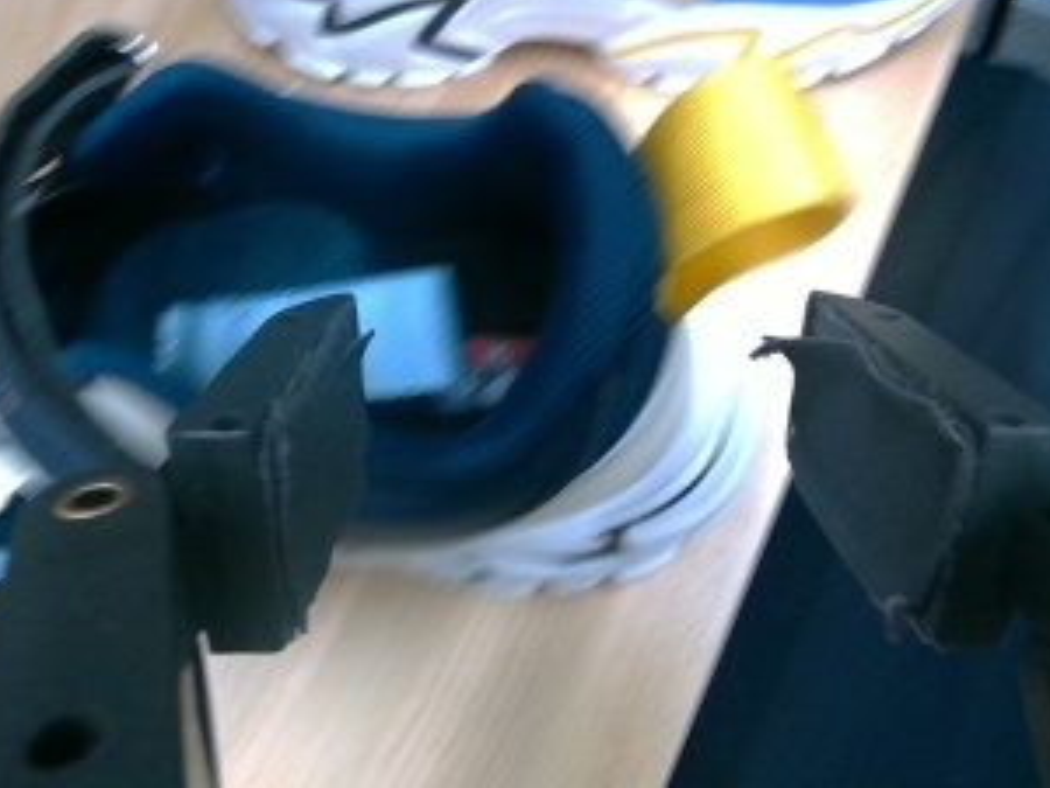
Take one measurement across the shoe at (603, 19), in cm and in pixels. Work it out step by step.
True size ≈ 21.1 cm
Opposite edges: (239, 19), (932, 19)
Size in pixels = 932 - 239 = 693 px
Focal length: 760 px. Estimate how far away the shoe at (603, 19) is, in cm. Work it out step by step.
Distance = focal length × true size / size in pixels = 760 × 21.1 / 693 = 23.1 cm
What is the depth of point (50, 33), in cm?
23.7
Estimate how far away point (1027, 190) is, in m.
0.269
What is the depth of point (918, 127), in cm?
22.0
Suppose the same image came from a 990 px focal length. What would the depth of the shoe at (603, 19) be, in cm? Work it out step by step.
Distance = focal length × true size / size in pixels = 990 × 21.1 / 693 = 30.1 cm
